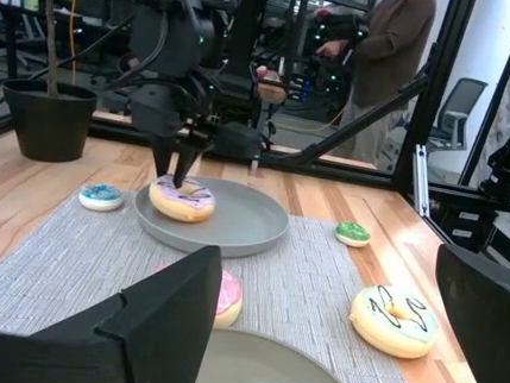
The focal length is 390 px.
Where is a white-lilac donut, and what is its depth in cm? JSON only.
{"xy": [184, 203], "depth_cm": 46.1}
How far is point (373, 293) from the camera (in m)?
0.382
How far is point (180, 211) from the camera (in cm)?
45.9
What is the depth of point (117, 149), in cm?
67.4
